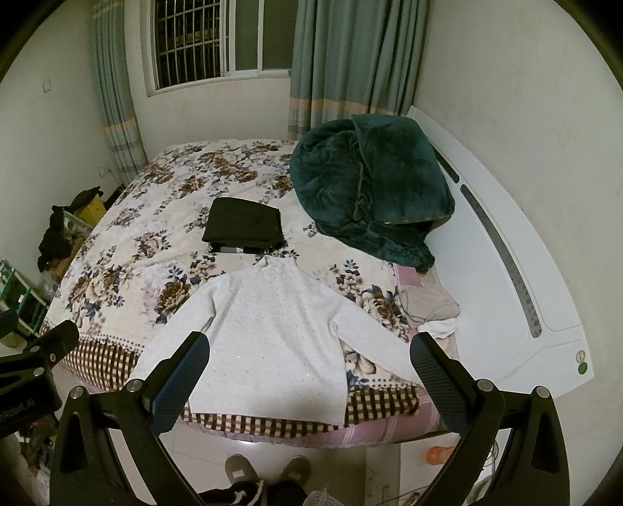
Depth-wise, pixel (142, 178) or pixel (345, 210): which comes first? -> Pixel (345, 210)
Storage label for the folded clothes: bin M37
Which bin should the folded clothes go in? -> Bin M37
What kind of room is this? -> It looks like a bedroom.
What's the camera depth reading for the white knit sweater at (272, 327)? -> 77.0 centimetres
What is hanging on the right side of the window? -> It is a blue-green curtain.
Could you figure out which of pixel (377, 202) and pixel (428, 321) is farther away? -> Pixel (377, 202)
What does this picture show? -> A white long-sleeved top is laid out flat on a bed with a floral cover, with a folded dark garment and a bundled dark green blanket nearby and black gripper jaws at the bottom edge.
